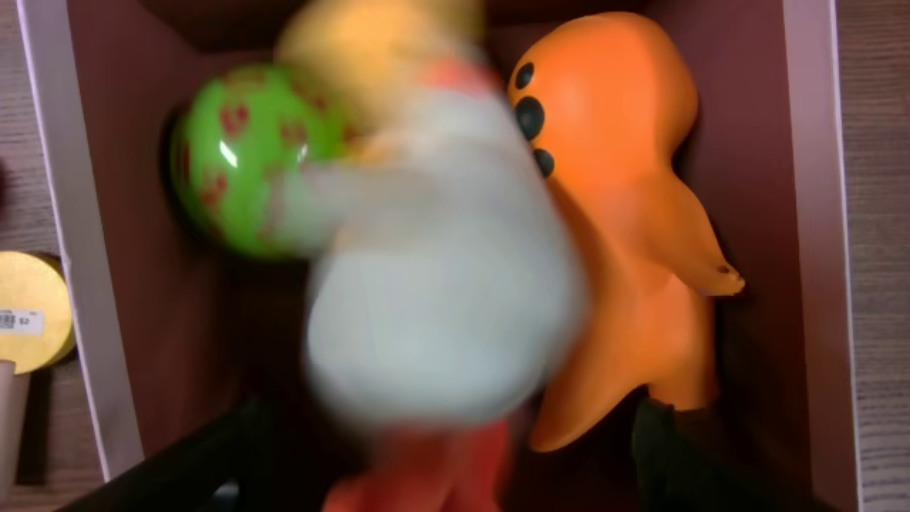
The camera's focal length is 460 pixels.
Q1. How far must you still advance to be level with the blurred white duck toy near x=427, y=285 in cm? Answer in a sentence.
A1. The forward offset of the blurred white duck toy near x=427, y=285 from the gripper's fingertips along the gripper's pointing direction is 2.9 cm.

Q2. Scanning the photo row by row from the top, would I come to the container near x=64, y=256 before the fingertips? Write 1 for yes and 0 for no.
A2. 1.

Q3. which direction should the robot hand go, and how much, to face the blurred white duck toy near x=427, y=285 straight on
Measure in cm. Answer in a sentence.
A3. The gripper is lined up with the blurred white duck toy near x=427, y=285 once it moves 0.6 cm to the left and 1.6 cm up.

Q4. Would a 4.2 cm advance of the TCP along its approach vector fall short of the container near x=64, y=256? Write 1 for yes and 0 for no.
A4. 0

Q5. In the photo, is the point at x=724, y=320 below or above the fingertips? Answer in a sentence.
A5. The point at x=724, y=320 appears above the fingertips in the photo.

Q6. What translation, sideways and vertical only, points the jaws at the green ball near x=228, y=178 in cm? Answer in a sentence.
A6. The alignment correction needed for the green ball near x=228, y=178 in the end effector's frame is 6.4 cm to the left and 3.5 cm up.

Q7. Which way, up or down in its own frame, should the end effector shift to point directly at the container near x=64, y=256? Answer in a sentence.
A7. To aim directly at the container near x=64, y=256, the end effector must shift, in its own frame, up.

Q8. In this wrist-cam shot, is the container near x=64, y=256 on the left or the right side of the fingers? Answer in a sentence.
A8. Horizontally, the container near x=64, y=256 is offset from the gripper to the left.

